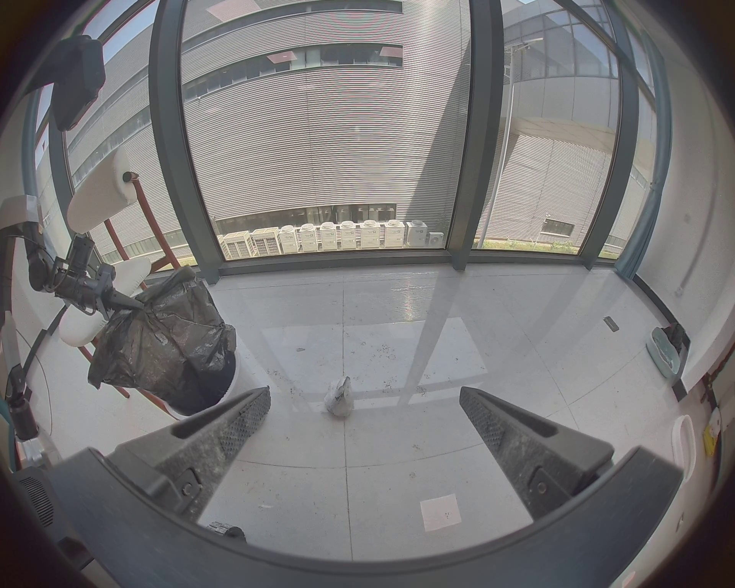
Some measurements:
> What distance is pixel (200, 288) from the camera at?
36.2 centimeters
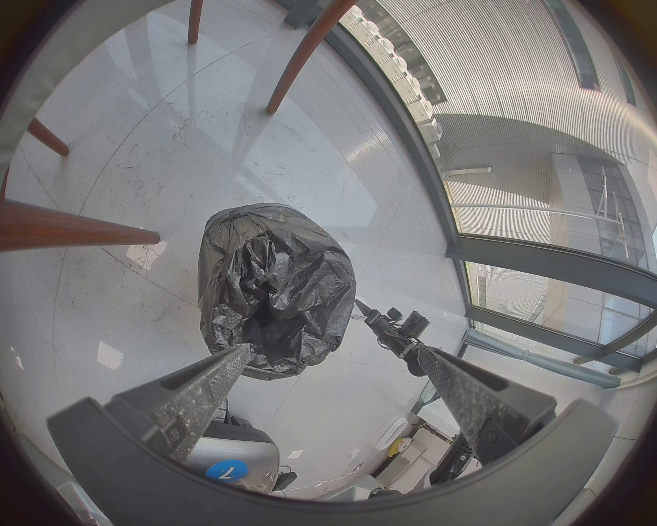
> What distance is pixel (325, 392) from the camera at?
68.2 centimeters
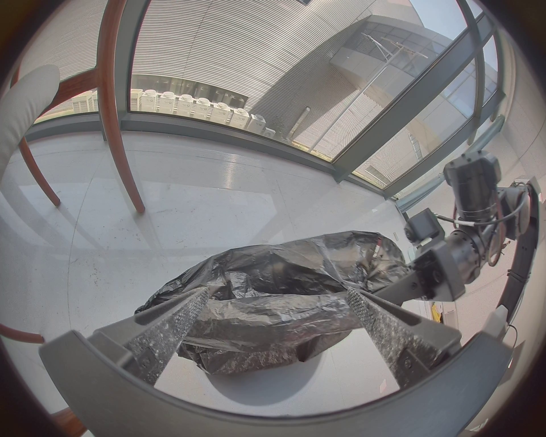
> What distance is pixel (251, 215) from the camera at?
59.8 centimeters
